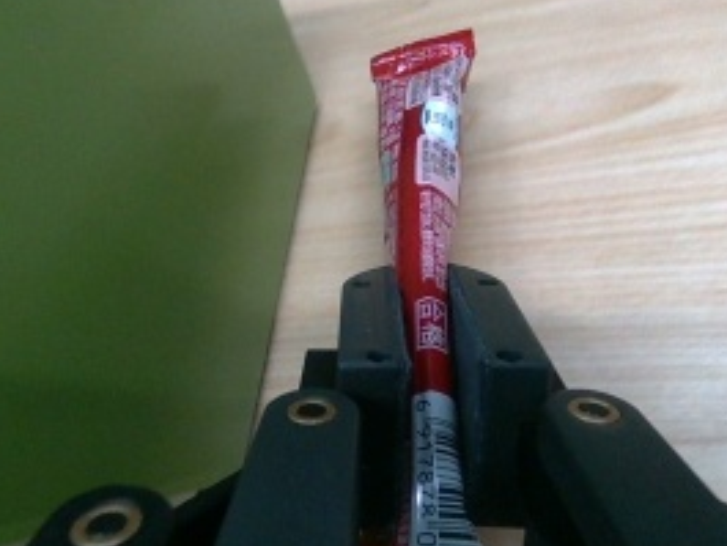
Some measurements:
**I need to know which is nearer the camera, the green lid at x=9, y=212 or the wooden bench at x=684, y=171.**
the green lid

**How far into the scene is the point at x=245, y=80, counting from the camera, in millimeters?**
136 millimeters

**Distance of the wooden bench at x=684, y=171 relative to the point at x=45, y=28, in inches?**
5.2 inches

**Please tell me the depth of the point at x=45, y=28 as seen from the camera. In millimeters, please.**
78 millimeters

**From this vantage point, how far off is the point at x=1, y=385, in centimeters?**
6.7 centimeters

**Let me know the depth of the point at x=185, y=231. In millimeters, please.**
108 millimeters

